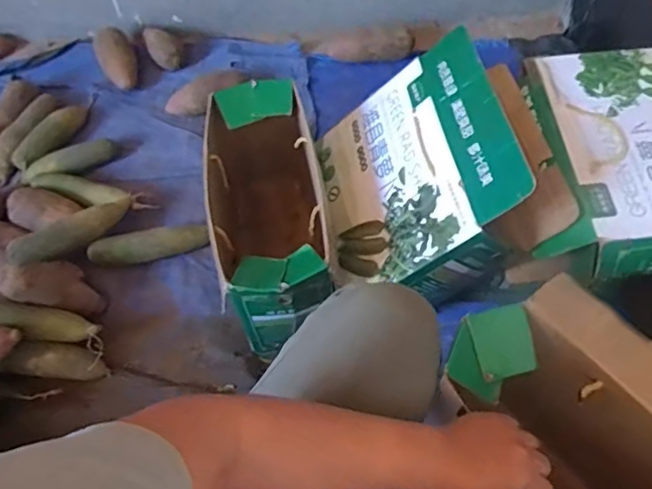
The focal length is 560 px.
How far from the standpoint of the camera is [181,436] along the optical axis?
33.0 centimetres

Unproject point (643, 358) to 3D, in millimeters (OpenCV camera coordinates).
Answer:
(331, 119, 574)

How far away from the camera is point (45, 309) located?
843 millimetres

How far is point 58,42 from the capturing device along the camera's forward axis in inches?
48.25

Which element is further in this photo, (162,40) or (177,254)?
(162,40)

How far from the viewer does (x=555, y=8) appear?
4.247ft

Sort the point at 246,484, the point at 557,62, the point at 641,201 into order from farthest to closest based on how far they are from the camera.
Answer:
the point at 557,62 → the point at 641,201 → the point at 246,484

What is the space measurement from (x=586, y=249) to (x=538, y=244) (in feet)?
0.214

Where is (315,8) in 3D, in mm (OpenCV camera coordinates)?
(-24, -537, 1273)

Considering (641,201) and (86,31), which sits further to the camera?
(86,31)

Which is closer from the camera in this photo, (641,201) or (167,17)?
(641,201)

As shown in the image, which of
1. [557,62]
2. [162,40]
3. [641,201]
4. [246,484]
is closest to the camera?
[246,484]

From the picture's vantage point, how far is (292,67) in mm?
1247

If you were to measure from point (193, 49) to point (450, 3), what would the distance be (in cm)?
59.2

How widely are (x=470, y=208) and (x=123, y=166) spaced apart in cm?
68.0

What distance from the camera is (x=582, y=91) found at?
0.874 meters

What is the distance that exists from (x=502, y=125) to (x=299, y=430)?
20.05 inches

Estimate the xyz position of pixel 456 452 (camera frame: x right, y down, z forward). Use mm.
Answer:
(109, 173, 463)

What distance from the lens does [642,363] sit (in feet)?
1.872

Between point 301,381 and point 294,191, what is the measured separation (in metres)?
0.642

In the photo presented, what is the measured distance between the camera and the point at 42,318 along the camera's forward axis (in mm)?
825

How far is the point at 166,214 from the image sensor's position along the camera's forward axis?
1062 millimetres

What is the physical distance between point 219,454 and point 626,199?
67.2 centimetres
